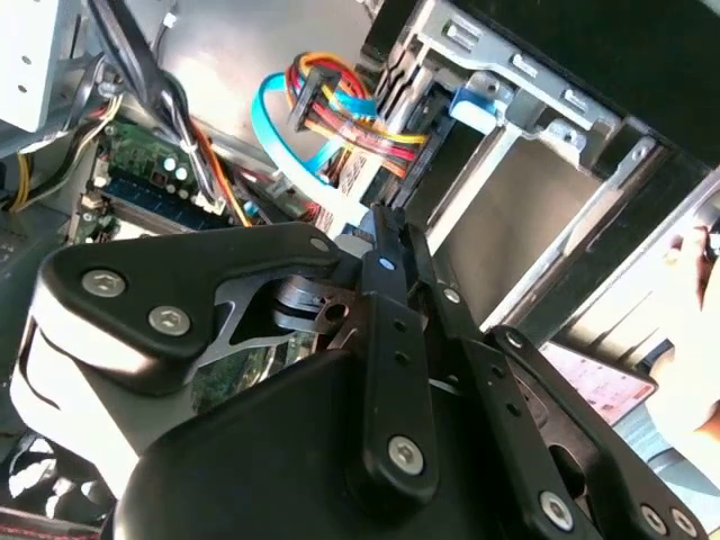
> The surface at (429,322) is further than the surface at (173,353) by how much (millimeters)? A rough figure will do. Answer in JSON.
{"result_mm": 50}
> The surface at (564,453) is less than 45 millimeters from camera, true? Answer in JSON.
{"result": false}
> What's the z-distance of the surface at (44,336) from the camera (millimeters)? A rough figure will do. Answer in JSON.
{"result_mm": 71}
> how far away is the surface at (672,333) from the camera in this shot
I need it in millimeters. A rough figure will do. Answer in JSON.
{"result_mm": 411}
